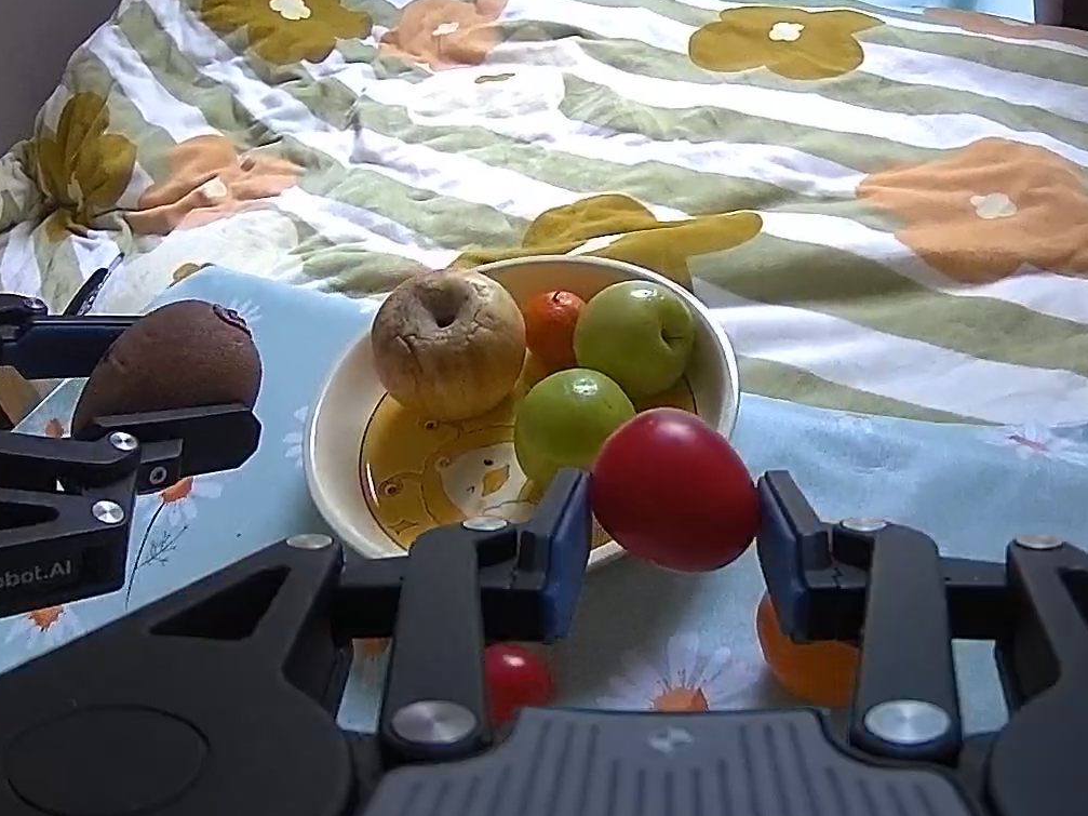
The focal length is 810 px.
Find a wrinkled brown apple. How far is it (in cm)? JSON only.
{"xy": [448, 343], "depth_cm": 34.3}
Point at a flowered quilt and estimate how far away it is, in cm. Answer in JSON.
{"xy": [875, 154], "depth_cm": 89.3}
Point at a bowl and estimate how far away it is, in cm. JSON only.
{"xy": [335, 435], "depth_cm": 35.4}
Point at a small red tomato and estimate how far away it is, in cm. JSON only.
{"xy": [515, 680], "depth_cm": 25.7}
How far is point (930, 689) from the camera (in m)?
0.061
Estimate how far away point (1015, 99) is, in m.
0.952
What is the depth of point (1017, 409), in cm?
58.2
